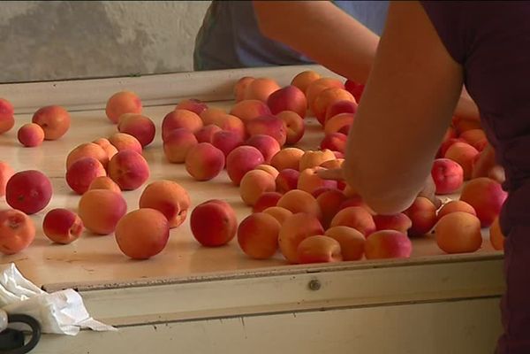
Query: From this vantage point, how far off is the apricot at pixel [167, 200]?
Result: About 1.48 m
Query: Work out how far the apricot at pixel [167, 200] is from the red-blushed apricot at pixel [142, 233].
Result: About 0.09 m
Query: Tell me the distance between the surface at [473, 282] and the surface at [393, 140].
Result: About 0.24 m
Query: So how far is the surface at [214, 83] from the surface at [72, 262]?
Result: About 0.54 m
